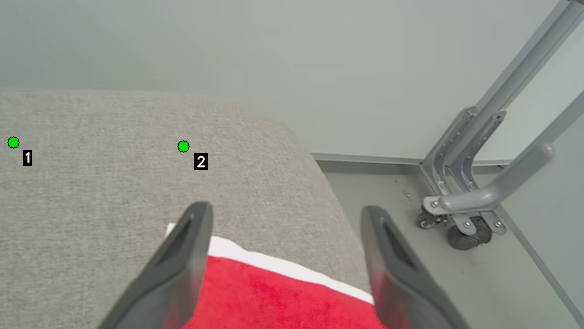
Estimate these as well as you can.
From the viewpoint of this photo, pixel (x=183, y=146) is 28 cm away.
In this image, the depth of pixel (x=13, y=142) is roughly 24 cm.
